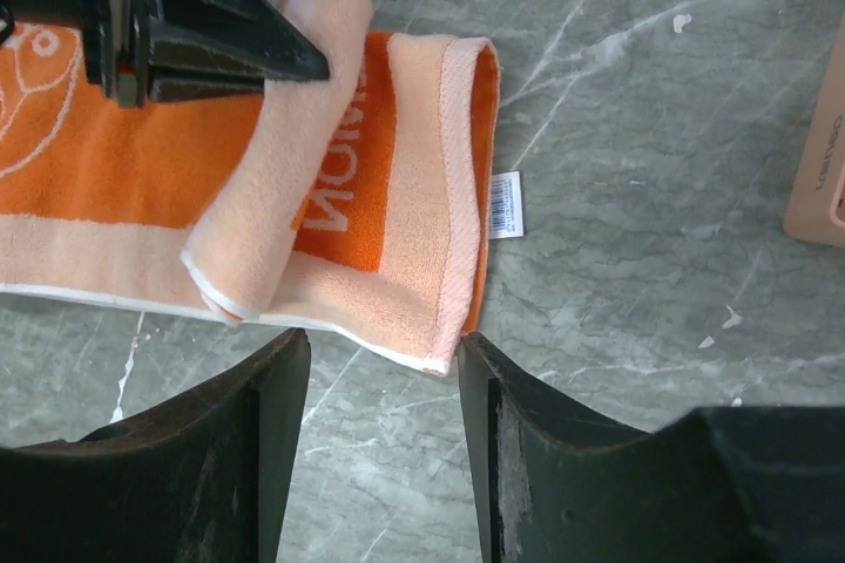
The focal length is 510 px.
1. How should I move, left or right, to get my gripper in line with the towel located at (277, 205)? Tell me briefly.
Left.
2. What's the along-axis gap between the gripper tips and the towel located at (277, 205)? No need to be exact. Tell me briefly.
About 0.10 m.
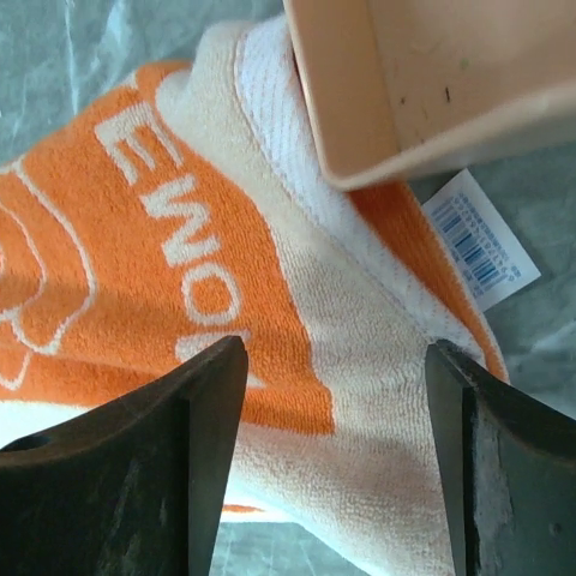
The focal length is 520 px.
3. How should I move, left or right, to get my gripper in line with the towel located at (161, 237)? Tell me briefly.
Left.
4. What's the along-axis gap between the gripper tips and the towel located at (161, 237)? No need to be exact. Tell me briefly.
About 0.05 m.
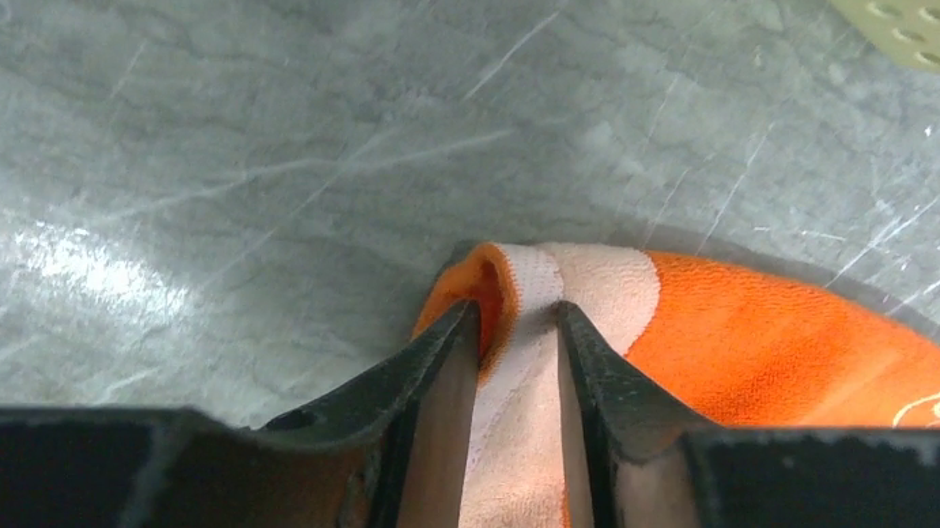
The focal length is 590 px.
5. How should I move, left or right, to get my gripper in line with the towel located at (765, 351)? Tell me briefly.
Right.
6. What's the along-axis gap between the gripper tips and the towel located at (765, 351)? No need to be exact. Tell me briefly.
About 0.02 m.
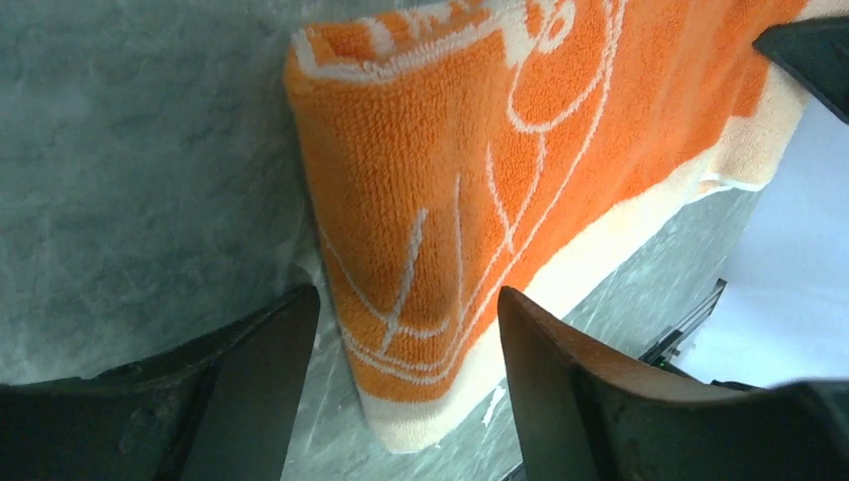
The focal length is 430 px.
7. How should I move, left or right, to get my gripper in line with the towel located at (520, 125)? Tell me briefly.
Right.
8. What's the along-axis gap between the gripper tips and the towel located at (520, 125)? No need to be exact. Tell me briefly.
About 0.04 m.
